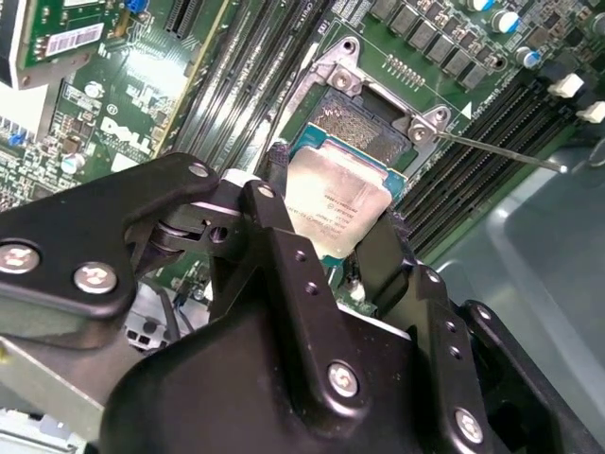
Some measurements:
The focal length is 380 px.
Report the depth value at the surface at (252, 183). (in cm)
11.1 cm

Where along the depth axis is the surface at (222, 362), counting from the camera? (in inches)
2.4 in

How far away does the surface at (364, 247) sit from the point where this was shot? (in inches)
6.1 in

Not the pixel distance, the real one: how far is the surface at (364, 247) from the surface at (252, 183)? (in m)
0.062 m

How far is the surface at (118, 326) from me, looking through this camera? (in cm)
6.3 cm

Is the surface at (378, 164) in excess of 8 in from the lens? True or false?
false

